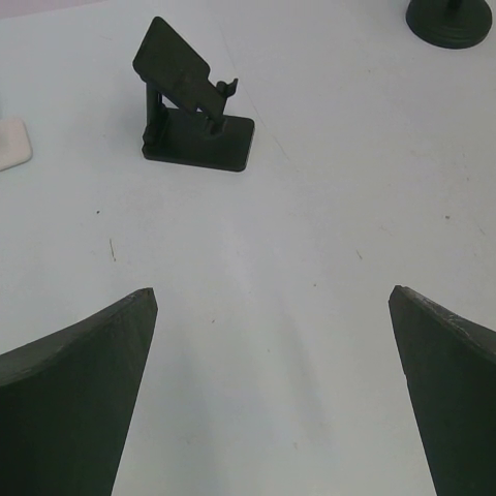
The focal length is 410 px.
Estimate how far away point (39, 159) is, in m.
0.434
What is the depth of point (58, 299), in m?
0.367
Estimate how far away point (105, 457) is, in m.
0.110
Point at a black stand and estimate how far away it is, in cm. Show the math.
Position in the image: (454, 25)
Edge pixels: (408, 24), (491, 24)
Size in pixels = 491 − 408 = 83 px
Physical size ≈ 10.6 cm
Depth = focal length × physical size / size in pixels = 410 × 10.6 / 83 = 52.4 cm
